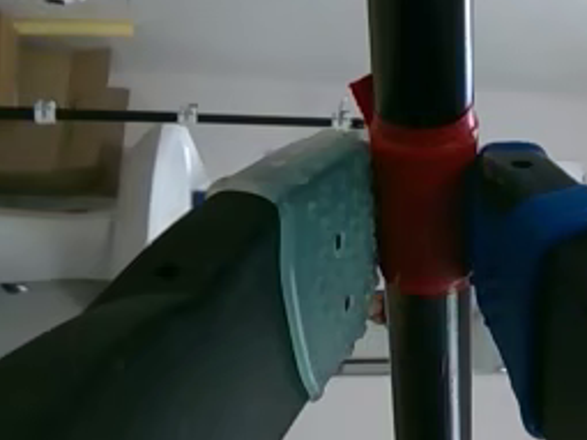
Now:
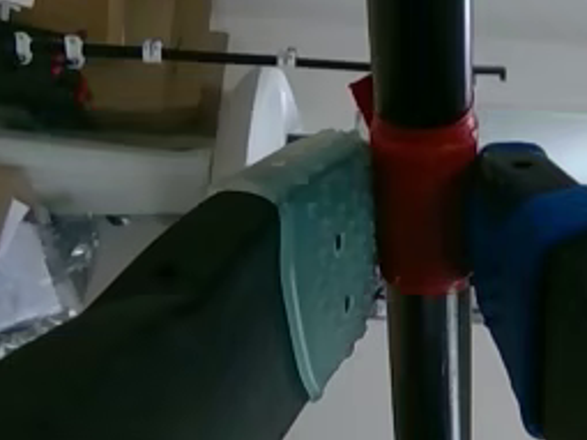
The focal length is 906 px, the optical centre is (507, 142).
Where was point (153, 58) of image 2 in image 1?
[46, 119]
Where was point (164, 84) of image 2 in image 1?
[60, 144]
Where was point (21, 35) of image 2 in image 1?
out of view
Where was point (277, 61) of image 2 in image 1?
[178, 117]
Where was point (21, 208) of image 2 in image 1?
out of view
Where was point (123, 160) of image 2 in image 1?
[16, 225]
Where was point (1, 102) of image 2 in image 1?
out of view
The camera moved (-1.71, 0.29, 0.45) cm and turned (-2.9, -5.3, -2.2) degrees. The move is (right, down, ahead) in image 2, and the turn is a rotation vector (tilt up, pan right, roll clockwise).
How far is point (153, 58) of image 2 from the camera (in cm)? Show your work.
In image 1: (46, 119)
Lens distortion: small
Without the rotation = (46, 119) rotated by (2.9, 5.3, 2.2) degrees = (148, 59)
Parallax in x = 148 - 153 = -5 px, too small to triangulate
Estimated depth ≈ 174.7 cm
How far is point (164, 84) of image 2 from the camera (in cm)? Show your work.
In image 1: (60, 144)
Lens distortion: small
Without the rotation = (60, 144) rotated by (2.9, 5.3, 2.2) degrees = (160, 84)
Parallax in x = 160 - 164 = -4 px, too small to triangulate
Estimated depth ≈ 233.5 cm
